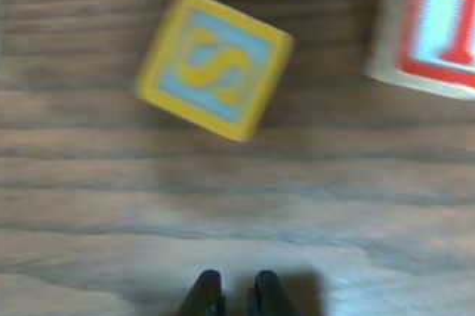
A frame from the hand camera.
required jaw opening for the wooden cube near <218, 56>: 1.3 inches
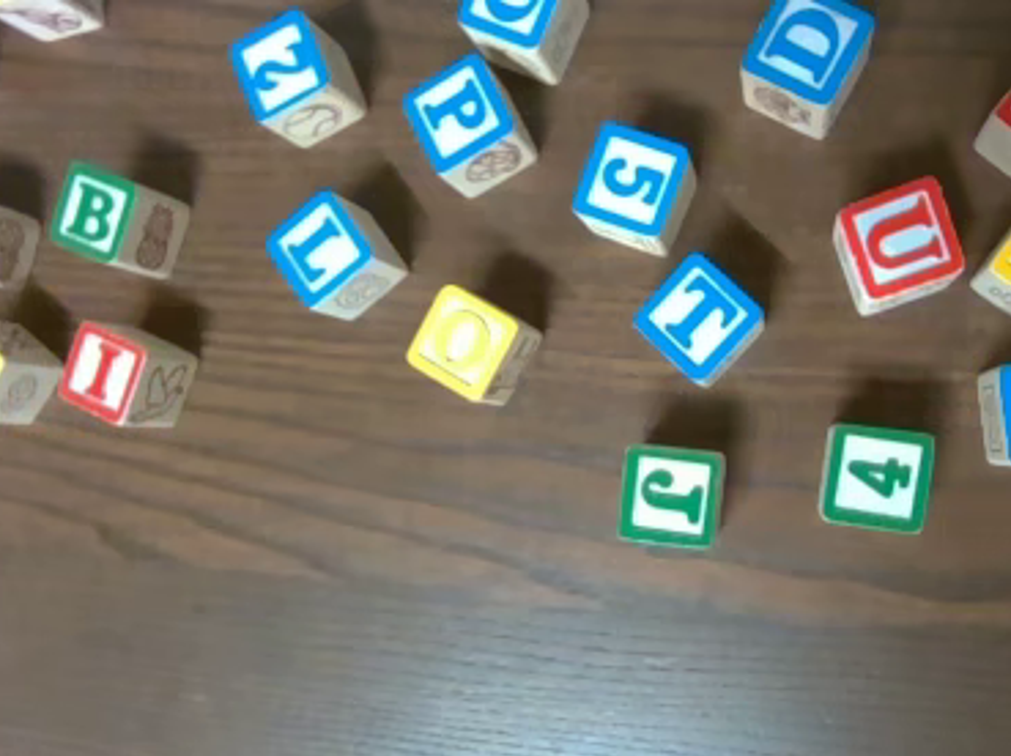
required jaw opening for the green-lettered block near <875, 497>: 1.2 inches
